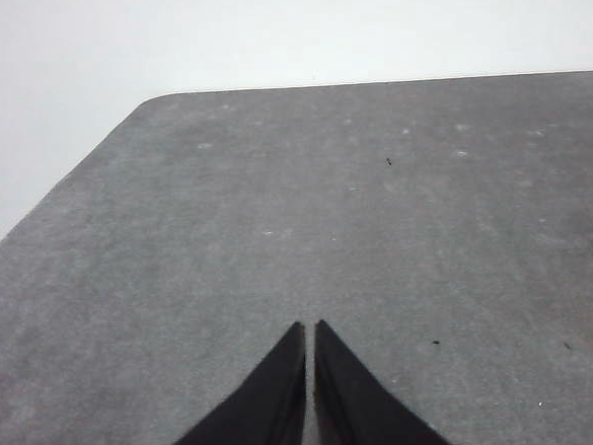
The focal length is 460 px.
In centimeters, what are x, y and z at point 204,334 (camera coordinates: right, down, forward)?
(-5.7, 6.9, 28.6)

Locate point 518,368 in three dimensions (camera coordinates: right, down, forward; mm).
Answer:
(120, 79, 247)

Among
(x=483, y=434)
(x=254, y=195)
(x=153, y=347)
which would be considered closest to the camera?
(x=483, y=434)

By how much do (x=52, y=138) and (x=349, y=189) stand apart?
556mm

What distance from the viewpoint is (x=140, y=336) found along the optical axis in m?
0.289

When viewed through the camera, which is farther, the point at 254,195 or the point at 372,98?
the point at 372,98

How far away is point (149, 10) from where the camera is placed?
652 mm

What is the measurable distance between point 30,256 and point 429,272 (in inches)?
12.01

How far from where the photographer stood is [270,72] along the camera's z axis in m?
0.687

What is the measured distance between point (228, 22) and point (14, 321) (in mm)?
498

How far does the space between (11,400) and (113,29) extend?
56.3cm

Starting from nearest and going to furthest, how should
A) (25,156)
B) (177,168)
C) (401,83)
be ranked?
1. (177,168)
2. (401,83)
3. (25,156)

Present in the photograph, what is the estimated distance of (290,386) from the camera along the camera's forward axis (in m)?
0.089

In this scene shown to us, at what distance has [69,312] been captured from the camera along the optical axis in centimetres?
31.2

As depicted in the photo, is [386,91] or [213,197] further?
[386,91]

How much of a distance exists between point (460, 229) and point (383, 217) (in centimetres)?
6.2

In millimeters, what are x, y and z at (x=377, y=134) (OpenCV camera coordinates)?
(93, -102, 528)

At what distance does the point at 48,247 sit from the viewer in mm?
379

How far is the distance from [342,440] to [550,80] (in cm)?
70.7

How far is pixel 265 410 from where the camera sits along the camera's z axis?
0.263 feet

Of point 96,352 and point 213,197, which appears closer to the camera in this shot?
point 96,352

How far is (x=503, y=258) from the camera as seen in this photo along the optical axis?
324 mm

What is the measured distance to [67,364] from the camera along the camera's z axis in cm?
27.5
